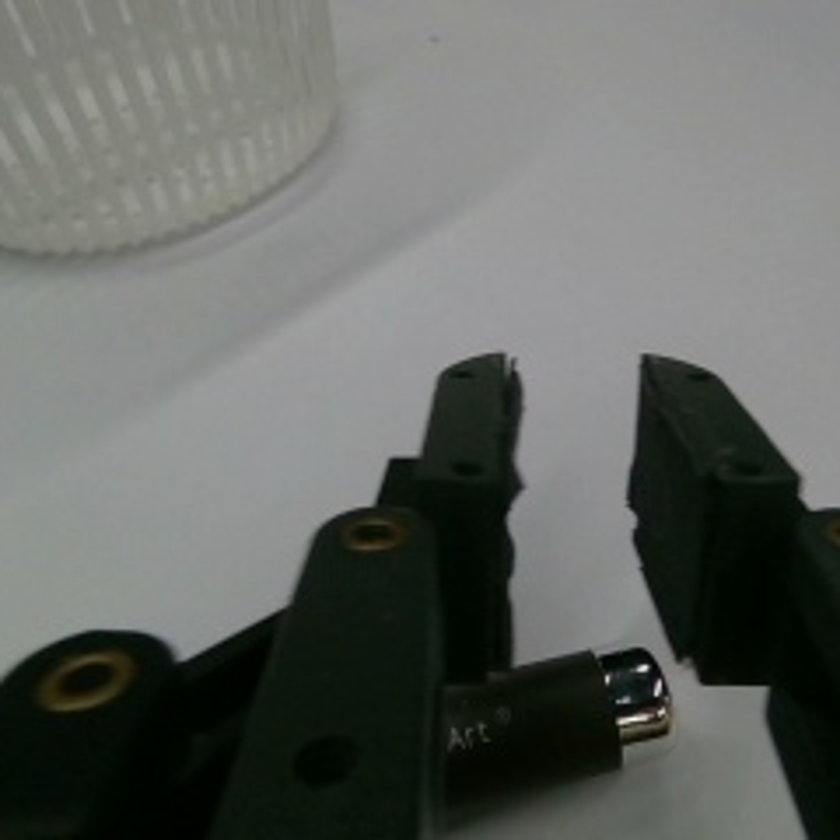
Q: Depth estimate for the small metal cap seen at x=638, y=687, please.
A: 11.8 cm
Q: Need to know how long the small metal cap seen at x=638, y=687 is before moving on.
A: 1.4 cm
